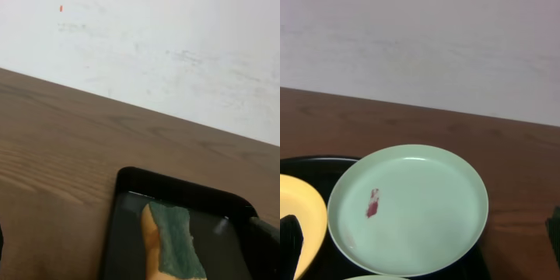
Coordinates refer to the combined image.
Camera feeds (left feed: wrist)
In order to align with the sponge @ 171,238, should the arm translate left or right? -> Pretty sure it's right.
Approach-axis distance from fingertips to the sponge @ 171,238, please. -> About 12.1 centimeters.
